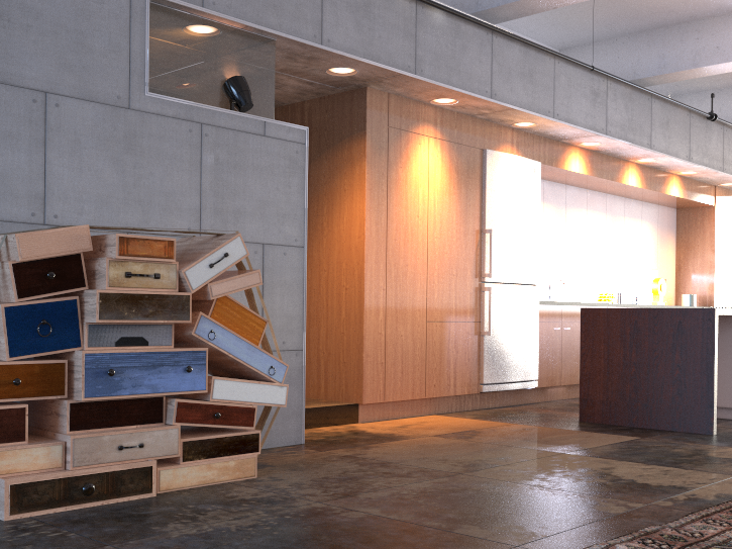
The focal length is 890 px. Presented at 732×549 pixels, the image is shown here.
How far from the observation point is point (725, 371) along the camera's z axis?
25.6 feet

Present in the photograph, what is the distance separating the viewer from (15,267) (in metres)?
3.89

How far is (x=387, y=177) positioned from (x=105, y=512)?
423 cm

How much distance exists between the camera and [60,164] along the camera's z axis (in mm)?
4786

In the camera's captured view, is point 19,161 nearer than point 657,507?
No

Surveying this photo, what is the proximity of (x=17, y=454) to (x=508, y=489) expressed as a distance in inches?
92.5

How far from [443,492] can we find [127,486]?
5.00 ft

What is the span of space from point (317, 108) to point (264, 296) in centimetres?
244

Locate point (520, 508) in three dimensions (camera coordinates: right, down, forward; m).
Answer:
(0.71, 1.07, 4.06)

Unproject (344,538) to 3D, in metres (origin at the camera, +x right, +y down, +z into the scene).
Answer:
(-0.08, 1.03, 3.46)

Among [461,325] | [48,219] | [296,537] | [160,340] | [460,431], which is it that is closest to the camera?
[296,537]

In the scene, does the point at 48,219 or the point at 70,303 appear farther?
the point at 48,219

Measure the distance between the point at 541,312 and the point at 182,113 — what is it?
4933 millimetres

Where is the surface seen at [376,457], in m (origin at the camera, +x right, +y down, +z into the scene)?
(0.06, 1.13, 5.47)

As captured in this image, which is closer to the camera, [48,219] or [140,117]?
[48,219]

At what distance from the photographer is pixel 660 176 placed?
11.2m

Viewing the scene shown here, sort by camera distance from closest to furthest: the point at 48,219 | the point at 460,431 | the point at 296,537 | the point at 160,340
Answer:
the point at 296,537 → the point at 160,340 → the point at 48,219 → the point at 460,431

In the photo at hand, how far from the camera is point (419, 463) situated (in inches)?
207

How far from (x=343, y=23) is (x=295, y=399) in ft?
8.72

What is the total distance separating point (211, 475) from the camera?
4517 millimetres

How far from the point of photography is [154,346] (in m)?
4.38

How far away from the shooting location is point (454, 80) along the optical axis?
7.33 meters

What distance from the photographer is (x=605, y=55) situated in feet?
33.2
